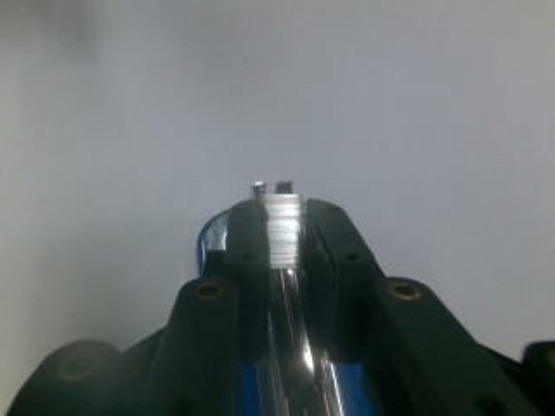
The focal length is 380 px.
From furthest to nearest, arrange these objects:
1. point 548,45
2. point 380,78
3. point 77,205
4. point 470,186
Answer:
point 548,45
point 380,78
point 470,186
point 77,205

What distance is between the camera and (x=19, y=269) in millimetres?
146

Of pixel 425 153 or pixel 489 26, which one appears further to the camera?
pixel 489 26

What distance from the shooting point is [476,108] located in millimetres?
209

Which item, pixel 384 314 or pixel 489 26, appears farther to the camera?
pixel 489 26

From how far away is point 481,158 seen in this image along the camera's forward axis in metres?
0.193

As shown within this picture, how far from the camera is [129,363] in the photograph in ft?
0.195

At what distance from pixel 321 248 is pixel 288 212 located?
0.021 meters

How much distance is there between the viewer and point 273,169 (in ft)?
0.591

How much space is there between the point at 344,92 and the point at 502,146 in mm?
84

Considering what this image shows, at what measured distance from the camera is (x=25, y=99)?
187mm

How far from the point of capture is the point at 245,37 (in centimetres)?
22.2

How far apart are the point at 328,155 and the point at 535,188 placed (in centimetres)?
9.8

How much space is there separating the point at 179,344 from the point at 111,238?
4.55 inches

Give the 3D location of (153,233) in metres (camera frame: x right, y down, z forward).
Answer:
(-0.054, 0.011, 0.159)

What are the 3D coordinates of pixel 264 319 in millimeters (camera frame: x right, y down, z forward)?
(-3, 22, 75)

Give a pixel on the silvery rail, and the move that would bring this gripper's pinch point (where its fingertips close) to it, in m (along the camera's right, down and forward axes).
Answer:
[281, 229], offset (0.001, -0.001, -0.015)

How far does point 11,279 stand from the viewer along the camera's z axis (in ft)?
0.473
